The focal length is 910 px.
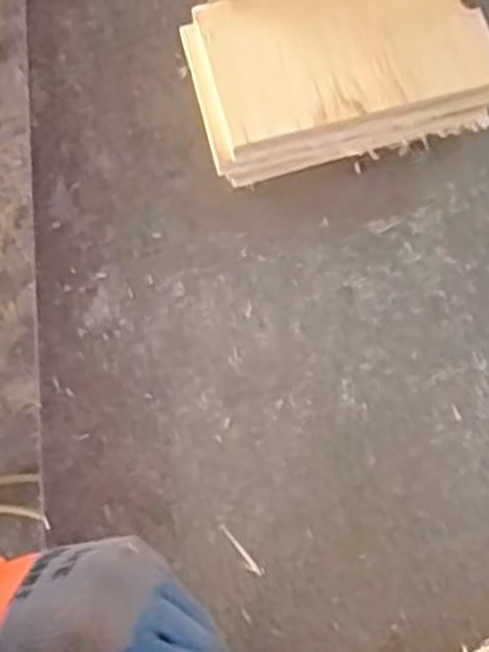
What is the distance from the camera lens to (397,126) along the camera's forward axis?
0.620 metres

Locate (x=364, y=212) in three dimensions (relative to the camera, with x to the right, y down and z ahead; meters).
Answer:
(0.082, -0.077, 0.635)

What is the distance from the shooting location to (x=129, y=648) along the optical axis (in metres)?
0.302

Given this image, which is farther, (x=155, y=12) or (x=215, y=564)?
(x=155, y=12)

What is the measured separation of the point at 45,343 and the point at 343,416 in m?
0.204

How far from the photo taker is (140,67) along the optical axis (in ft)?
2.263

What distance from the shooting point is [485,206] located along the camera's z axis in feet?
2.101

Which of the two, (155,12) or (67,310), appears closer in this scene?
(67,310)

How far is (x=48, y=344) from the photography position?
0.609 meters

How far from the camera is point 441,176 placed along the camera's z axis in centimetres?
64.7

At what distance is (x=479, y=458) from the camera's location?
56.2cm

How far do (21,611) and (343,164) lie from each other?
0.420m

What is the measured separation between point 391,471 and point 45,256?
28.0 centimetres

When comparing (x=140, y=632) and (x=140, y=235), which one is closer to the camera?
(x=140, y=632)

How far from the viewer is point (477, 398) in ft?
1.900

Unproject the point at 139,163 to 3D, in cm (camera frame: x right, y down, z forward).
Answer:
(-7.5, -11.5, 65.7)

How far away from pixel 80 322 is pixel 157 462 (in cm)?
11.2

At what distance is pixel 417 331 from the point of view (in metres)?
0.601

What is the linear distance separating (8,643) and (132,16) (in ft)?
1.711

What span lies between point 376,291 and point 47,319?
0.223 metres

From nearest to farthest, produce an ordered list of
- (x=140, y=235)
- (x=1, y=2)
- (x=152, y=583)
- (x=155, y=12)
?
(x=152, y=583) → (x=140, y=235) → (x=155, y=12) → (x=1, y=2)

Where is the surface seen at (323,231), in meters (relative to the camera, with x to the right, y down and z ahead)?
(0.053, -0.063, 0.628)

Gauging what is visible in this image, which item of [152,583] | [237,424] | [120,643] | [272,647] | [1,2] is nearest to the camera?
[120,643]
